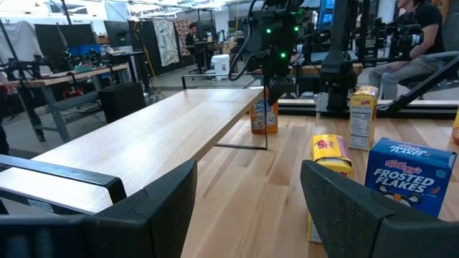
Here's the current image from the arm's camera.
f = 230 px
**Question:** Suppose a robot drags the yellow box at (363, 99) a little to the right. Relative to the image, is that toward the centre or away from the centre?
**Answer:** Away from the centre

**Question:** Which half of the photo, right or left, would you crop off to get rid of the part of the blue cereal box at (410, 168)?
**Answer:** Right

